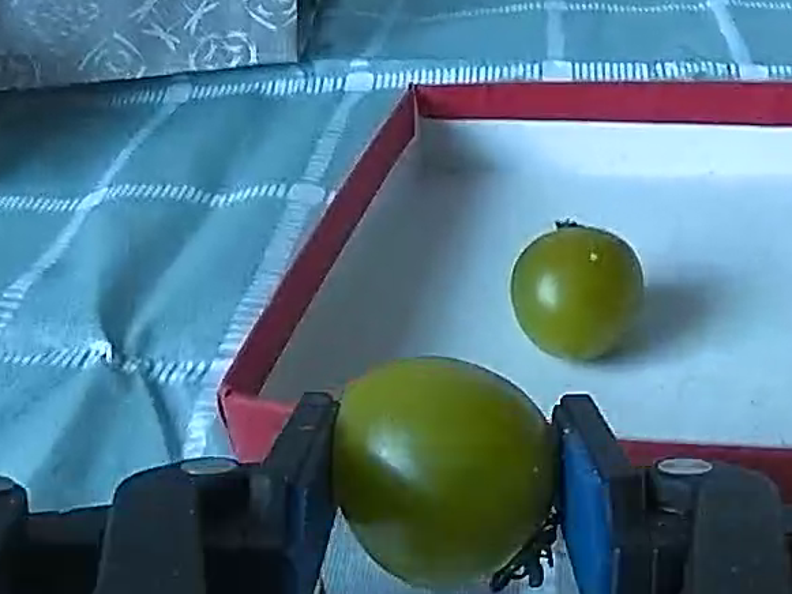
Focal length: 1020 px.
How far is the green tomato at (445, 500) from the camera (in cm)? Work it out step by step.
Physical size ≈ 3.1 cm
Endpoints: (445, 358), (445, 590)
Apparent size = 590 − 358 = 232 px
Depth = focal length × physical size / apparent size = 1020 × 3.1 / 232 = 13.6 cm
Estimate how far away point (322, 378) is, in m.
0.26
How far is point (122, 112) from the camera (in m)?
0.46
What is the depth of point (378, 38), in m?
0.52
